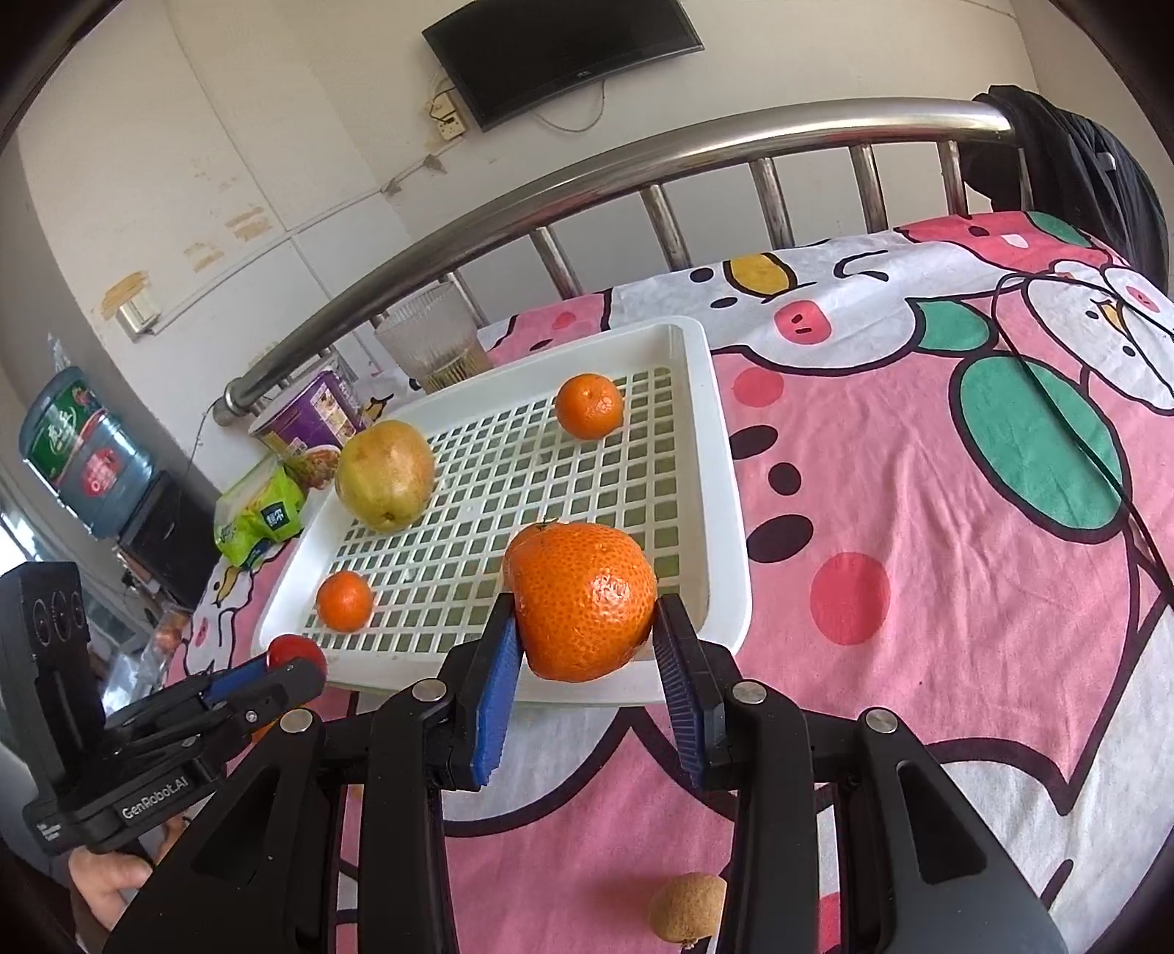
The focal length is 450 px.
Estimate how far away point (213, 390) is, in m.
0.748
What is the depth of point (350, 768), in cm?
6.1
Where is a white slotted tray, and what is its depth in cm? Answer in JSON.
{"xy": [658, 478], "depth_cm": 22.7}
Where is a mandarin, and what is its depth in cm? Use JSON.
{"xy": [585, 584], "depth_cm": 10.5}
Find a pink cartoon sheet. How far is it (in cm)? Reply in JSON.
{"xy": [947, 564], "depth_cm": 13.9}
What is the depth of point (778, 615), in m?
0.164
